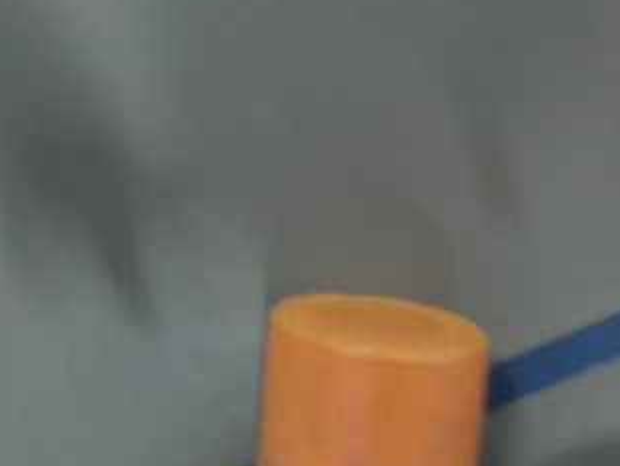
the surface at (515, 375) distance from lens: 222 millimeters
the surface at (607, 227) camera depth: 216 millimeters
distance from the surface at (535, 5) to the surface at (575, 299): 68 millimeters
